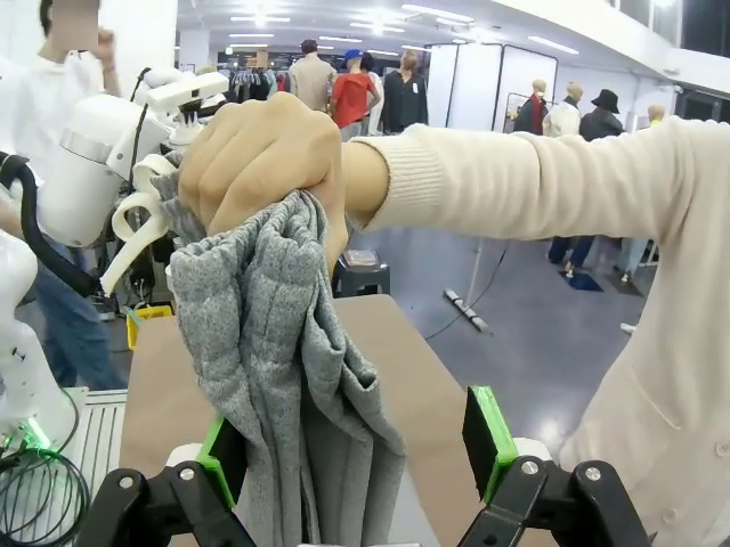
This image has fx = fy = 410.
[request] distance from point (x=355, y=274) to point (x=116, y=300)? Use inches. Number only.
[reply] 58.8
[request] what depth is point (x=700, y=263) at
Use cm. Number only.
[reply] 35.7
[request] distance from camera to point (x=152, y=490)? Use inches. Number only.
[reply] 3.5
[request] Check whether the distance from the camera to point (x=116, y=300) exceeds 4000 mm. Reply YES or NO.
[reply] NO
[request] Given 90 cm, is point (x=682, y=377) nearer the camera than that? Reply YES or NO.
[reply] YES
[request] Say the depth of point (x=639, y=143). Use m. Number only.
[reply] 0.372
